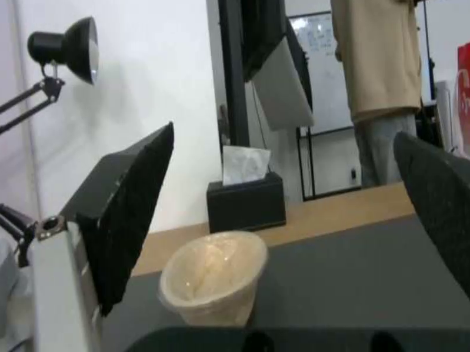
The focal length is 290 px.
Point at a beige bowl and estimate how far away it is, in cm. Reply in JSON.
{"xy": [209, 279], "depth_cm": 46.4}
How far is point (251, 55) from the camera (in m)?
1.075
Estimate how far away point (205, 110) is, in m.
0.886
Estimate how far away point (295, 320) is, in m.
0.397
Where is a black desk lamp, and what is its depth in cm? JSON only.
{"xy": [73, 48], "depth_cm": 65.1}
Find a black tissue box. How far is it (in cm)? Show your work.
Pixel: (250, 207)
Opposite edges: (207, 210), (283, 198)
Size in the image = sqrt((283 - 207)^2 + (210 - 198)^2) = 77 px
True size ≈ 19.7 cm
Depth = focal length * true size / size in the image = 290 * 19.7 / 77 = 74.2 cm
